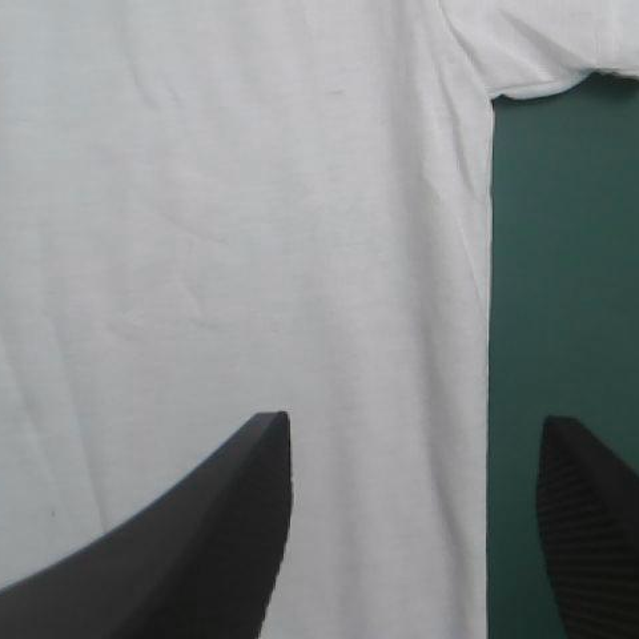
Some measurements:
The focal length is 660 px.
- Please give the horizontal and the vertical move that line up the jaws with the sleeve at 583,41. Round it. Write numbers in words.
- Right by six centimetres, then up by seven centimetres
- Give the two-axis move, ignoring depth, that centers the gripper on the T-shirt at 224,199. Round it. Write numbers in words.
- Left by seven centimetres, then up by two centimetres
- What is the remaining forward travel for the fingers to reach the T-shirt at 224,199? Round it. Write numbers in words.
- Thirteen centimetres
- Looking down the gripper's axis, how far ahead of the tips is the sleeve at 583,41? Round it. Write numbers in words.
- Fifteen centimetres
